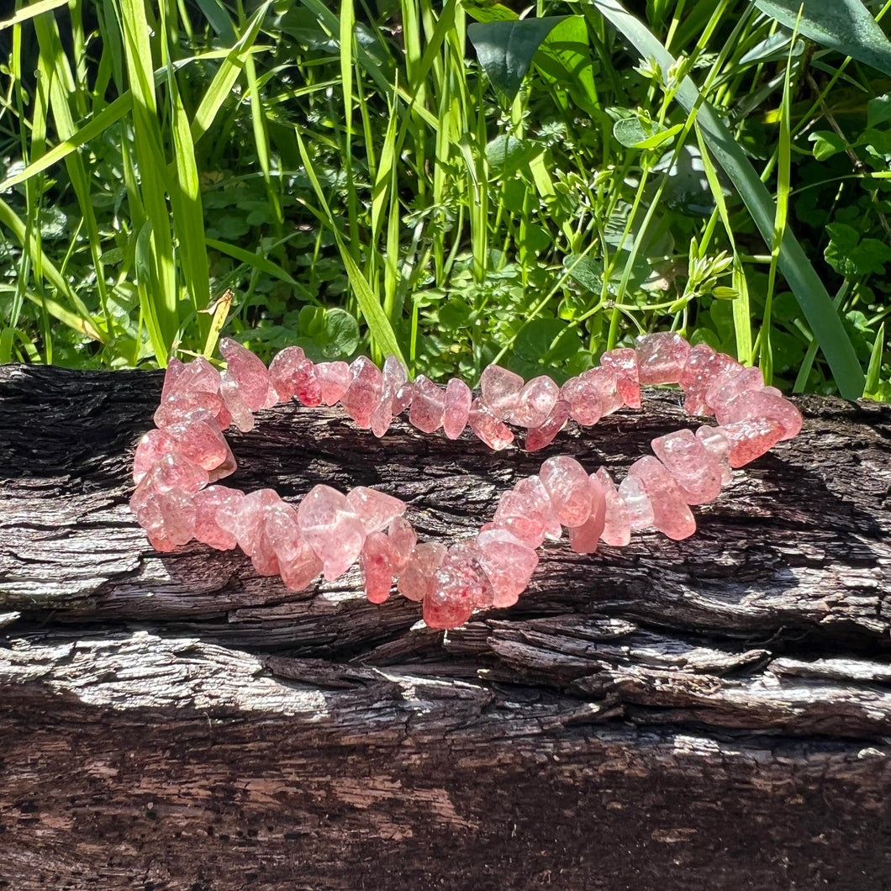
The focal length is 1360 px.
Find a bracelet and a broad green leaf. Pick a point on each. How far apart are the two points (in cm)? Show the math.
Bracelet: at (450, 407), depth ≈ 16.2 cm
Broad green leaf: at (509, 50), depth ≈ 17.7 cm
Difference in the image plane ≈ 4.8 cm
Depth difference = 17.7 - 16.2 = 1.5 cm
Total distance = sqrt(difference in the image plane^2 + depth difference^2) = sqrt(4.8^2 + 1.5^2) = 5.0 cm
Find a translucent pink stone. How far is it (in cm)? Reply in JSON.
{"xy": [330, 529], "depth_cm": 14.4}
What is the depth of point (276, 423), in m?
0.166
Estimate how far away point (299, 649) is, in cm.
14.3
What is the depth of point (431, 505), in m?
0.156
